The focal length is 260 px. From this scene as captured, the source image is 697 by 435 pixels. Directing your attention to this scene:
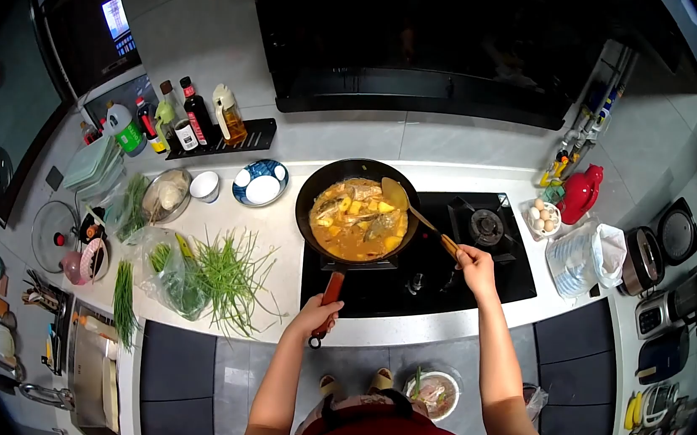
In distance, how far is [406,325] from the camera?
0.662 m

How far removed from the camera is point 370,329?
657mm

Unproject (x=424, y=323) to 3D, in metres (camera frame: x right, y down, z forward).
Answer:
(0.214, 0.300, 0.666)

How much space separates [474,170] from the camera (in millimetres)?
917

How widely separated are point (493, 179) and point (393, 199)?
0.504 meters

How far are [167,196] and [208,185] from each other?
0.235 meters

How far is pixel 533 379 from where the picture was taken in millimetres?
1044

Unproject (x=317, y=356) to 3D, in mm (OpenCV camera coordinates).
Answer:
(-171, 765, 1274)

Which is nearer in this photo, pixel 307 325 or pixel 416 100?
pixel 307 325

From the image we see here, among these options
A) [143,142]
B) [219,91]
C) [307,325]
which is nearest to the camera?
[307,325]

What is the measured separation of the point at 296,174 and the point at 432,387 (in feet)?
3.761

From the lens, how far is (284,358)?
0.404 metres

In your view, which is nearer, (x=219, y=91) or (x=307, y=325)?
(x=307, y=325)

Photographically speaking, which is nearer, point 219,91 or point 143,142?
point 219,91

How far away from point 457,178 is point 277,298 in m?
0.755

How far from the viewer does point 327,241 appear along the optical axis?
27.14 inches

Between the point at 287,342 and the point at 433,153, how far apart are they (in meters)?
0.767

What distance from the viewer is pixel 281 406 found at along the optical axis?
351 millimetres

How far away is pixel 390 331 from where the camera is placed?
2.145 feet

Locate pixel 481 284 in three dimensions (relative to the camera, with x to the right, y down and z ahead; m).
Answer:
(0.239, 0.122, 0.414)

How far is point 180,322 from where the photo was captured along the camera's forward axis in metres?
0.639

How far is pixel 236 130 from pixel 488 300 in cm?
80.1

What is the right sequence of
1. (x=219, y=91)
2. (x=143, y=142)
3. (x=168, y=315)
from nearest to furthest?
(x=219, y=91) → (x=168, y=315) → (x=143, y=142)
